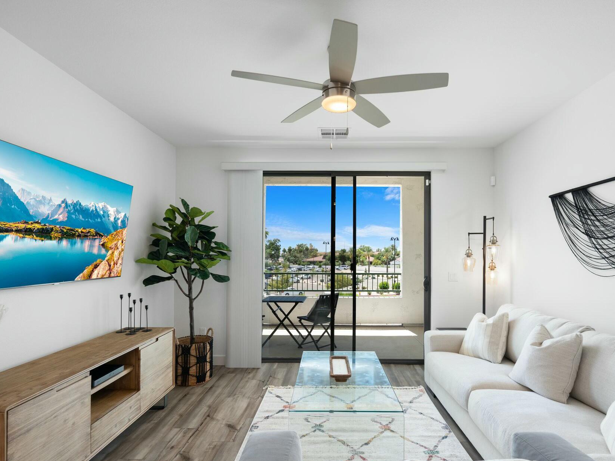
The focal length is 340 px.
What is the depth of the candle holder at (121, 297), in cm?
294.6
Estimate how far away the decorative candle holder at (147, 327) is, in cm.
299.0
